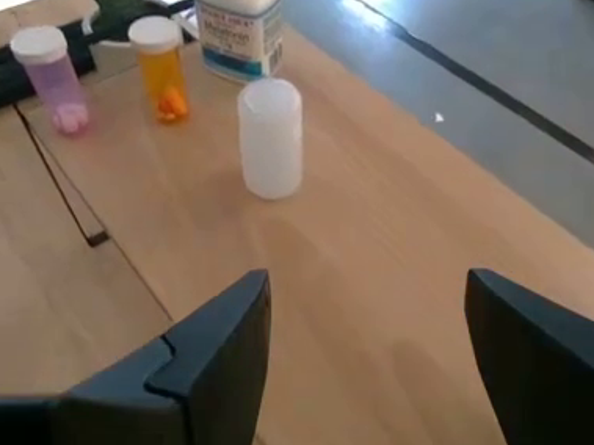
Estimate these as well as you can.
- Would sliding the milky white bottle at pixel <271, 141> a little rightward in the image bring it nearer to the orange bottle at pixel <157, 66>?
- No
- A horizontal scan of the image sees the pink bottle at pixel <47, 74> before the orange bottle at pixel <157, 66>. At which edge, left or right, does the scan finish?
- Right
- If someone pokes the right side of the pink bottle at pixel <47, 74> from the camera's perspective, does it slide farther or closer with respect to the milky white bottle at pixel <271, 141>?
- Farther
